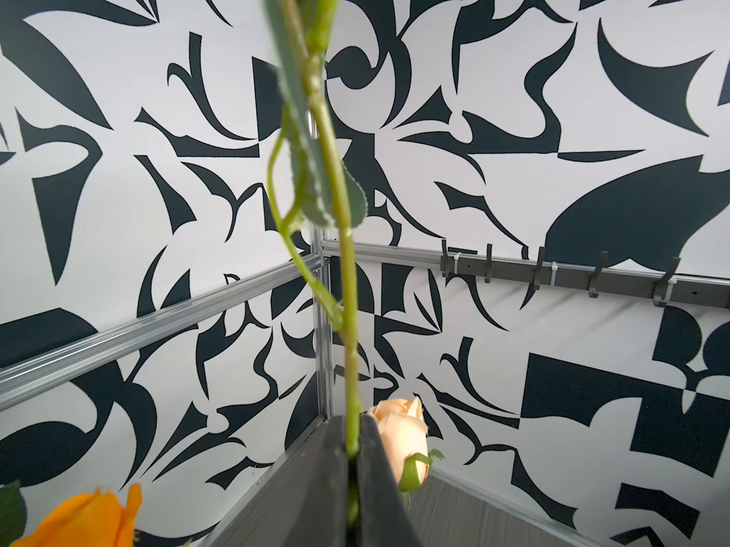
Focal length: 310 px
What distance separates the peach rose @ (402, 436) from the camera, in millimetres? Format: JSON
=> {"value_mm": 225}
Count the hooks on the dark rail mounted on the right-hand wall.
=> Five
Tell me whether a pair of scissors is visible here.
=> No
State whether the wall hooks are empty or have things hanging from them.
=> Empty
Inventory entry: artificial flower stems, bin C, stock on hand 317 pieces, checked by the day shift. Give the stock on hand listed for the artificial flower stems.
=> 317 pieces
